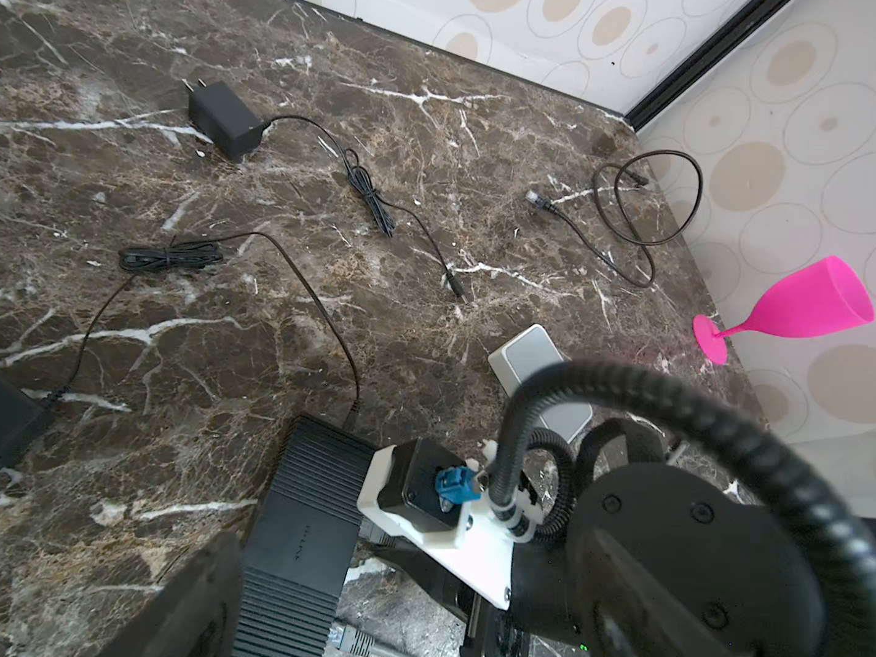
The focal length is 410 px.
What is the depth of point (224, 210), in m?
0.34
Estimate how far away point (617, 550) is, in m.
0.08
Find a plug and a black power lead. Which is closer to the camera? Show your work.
Plug: pixel (225, 120), depth ~ 33.7 cm
Black power lead: pixel (540, 203), depth ~ 52.8 cm
Depths: 33.7 < 52.8
Answer: plug
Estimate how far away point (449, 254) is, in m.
0.44
